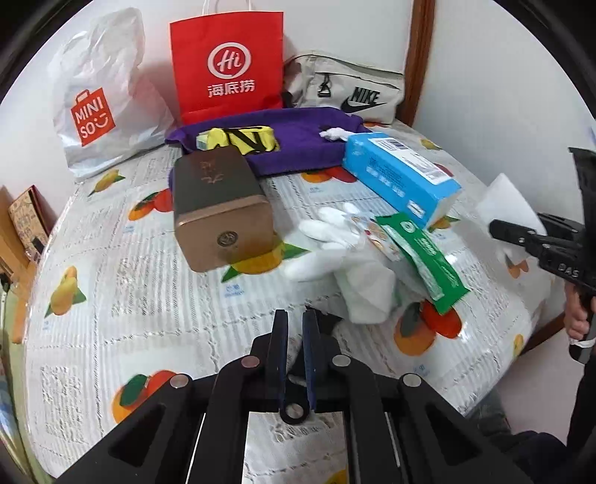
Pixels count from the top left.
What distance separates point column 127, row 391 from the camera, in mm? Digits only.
123
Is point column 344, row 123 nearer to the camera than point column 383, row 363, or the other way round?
point column 383, row 363
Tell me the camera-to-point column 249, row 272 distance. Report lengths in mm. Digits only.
203
